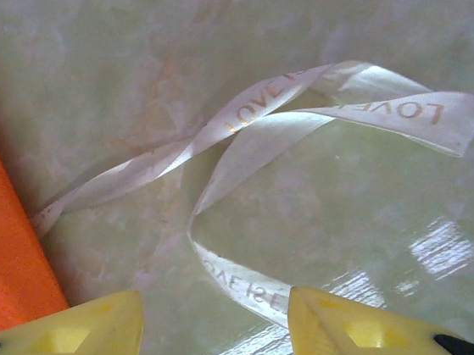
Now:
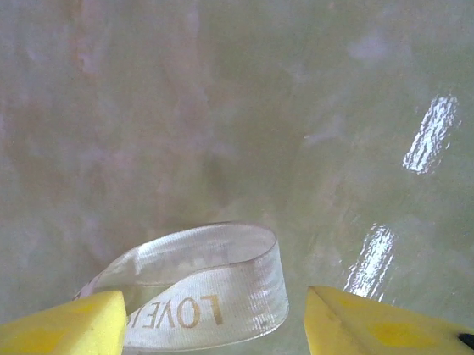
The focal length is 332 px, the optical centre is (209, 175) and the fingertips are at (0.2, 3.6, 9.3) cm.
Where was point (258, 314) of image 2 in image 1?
[461, 134]
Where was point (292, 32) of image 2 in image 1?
out of view
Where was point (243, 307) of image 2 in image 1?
[457, 121]
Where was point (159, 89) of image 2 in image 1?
out of view
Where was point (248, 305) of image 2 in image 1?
[461, 122]
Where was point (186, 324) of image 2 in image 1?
[405, 115]
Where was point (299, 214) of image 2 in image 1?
out of view
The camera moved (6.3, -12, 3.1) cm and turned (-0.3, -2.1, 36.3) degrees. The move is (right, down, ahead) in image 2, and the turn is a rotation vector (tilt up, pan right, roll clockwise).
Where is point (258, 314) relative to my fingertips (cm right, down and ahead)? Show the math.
In image 1: (461, 134)
Lens distortion: small
Without the rotation = (461, 134) rotated by (0.3, 2.1, -36.3) degrees = (404, -18)
Shift in y = -18 - 314 = -332 px
Pixels from centre = -18 - 175 = -193 px
Depth = (focal length * move down - pixels from centre * move ahead) / shift = (332 * (-12) - (-193) * 3.1) / (-332) = (-3984 - (-598.3)) / (-332) = -3385.7 / (-332) = 10.2 cm
Right of the camera = (x - centre x) * depth / focal length = (258 - 209) * 10.2 / 332 = 1.5 cm
Down from the camera = (y - centre y) * depth / focal length = (314 - 175) * 10.2 / 332 = 4.3 cm
From the fingertips = (right, down, depth) - fingertips = (1.5, 4.3, 10.2) - (0.2, 3.6, 9.3) = (1.3, 0.7, 0.9) cm
Between the fingers? maybe
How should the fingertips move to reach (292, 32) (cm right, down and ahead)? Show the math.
In image 1: out of view, so can't triangulate
Depth by eye ≈ 10.2 cm
Right of the camera = (x - centre x) * depth / focal length = (292 - 209) * 10.2 / 332 = 2.5 cm
Down from the camera = (y - centre y) * depth / focal length = (32 - 175) * 10.2 / 332 = -4.4 cm
From the fingertips = (right, down, depth) - fingertips = (2.5, -4.4, 10.2) - (0.2, 3.6, 9.3) = (2.3, -8.0, 0.9) cm
Between the fingers? no
